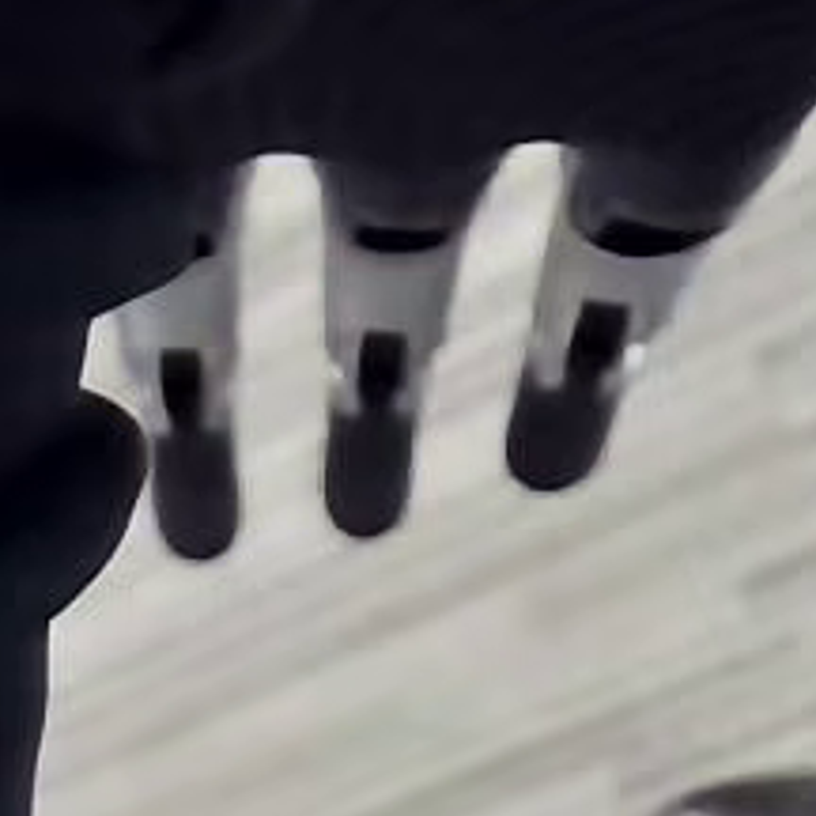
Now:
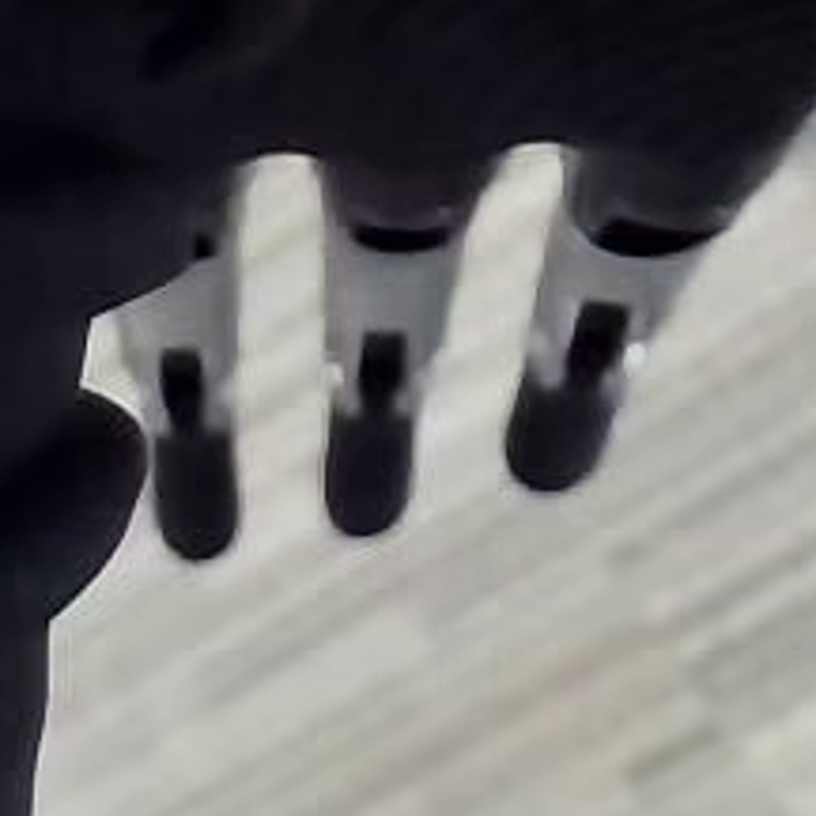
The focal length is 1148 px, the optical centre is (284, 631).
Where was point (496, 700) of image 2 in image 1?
[610, 498]
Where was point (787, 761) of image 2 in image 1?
out of view
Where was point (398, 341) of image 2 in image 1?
on the gripper
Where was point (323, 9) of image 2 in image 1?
on the gripper
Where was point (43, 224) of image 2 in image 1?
on the gripper
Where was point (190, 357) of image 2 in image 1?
on the gripper
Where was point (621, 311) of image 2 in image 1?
on the gripper
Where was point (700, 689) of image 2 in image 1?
out of view
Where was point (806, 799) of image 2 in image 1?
out of view
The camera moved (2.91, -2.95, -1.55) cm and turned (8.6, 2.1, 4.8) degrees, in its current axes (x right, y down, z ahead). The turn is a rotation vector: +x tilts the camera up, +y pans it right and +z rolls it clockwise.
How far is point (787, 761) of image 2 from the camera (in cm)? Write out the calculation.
Same point in image 1: out of view, so can't triangulate
Depth by eye ~ 56.6 cm
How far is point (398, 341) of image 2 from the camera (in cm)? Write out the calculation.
Same point in image 1: it moves with the camera, so can't triangulate
Depth by eye ~ 17.0 cm
